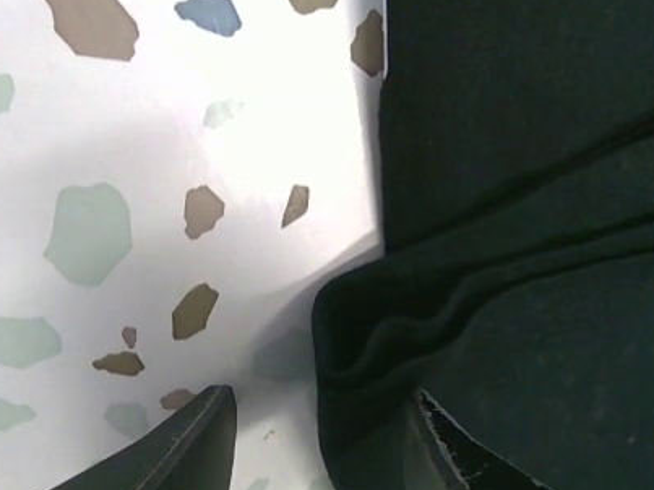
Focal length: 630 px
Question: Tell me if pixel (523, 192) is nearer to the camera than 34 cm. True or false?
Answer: true

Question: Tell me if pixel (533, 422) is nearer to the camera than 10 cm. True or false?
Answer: false

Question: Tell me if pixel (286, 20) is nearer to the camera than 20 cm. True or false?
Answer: true

